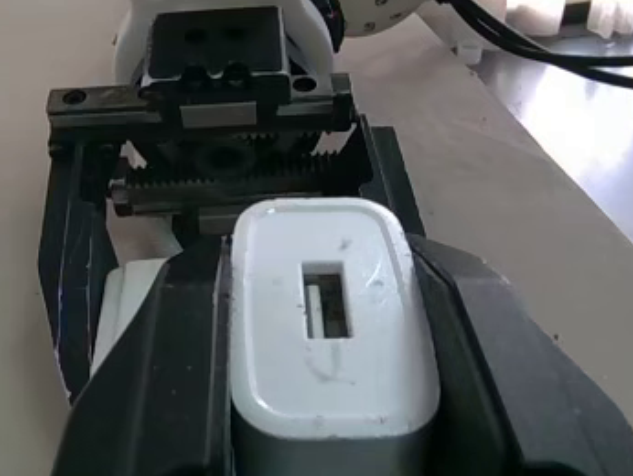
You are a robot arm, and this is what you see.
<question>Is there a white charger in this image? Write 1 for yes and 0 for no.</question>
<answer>1</answer>
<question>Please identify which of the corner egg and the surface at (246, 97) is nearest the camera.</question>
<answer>I can't spot any corner egg.</answer>
